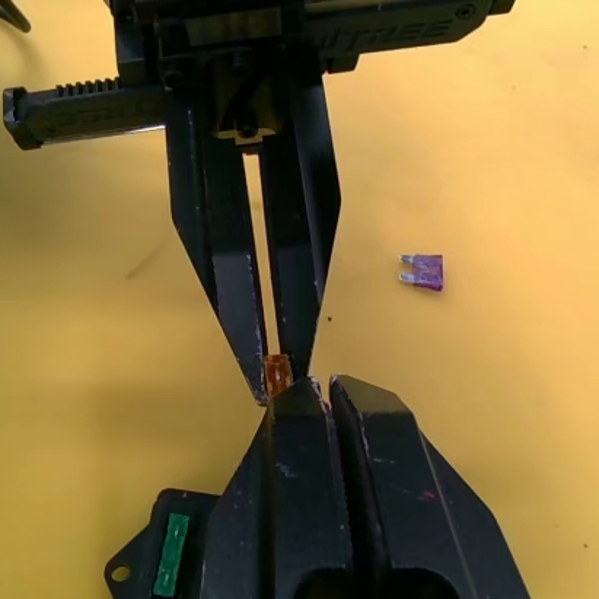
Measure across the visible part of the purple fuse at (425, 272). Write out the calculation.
Physical size ≈ 1.9 cm
Edges: (400, 272), (442, 272)
Apparent size = 442 - 400 = 42 px
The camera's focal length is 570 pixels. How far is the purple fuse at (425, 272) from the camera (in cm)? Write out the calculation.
Distance = focal length · physical size / apparent size = 570 · 1.9 / 42 = 25.8 cm
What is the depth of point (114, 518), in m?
0.165
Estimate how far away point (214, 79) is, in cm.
11.9
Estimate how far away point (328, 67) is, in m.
0.132
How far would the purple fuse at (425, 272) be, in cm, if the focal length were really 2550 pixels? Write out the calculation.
Distance = focal length · physical size / apparent size = 2550 · 1.9 / 42 = 115.4 cm
